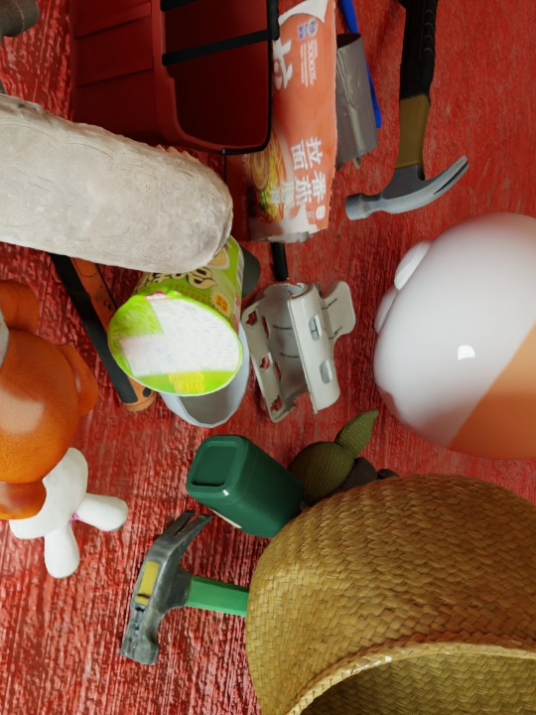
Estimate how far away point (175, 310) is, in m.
0.63
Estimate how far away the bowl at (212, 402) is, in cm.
77.2
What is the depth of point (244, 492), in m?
0.79
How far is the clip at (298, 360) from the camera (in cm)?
88.7
